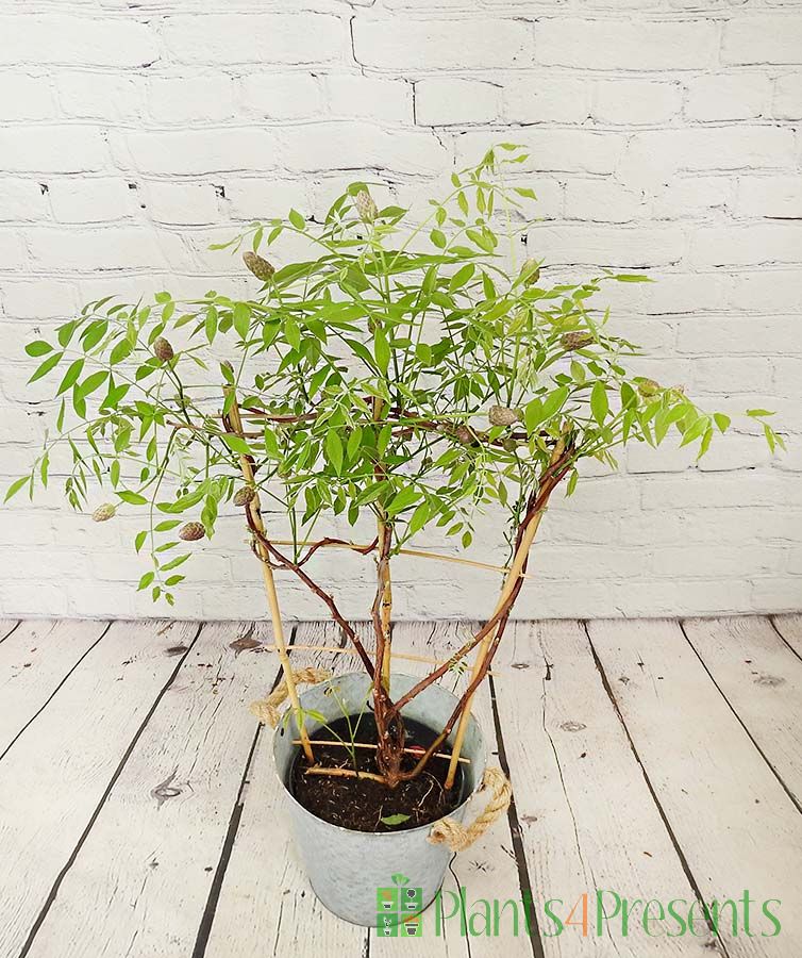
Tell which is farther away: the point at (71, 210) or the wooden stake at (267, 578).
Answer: the point at (71, 210)
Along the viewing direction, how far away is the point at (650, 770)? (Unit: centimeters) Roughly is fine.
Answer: approximately 155 cm
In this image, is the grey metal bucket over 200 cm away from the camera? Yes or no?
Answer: no
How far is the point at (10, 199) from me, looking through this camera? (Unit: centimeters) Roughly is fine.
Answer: approximately 172 cm
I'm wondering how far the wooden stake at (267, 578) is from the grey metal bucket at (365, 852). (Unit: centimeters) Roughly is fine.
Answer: approximately 28 cm
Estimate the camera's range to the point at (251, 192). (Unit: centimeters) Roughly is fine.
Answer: approximately 171 cm
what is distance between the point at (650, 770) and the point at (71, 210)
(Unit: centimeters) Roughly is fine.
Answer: approximately 101 cm
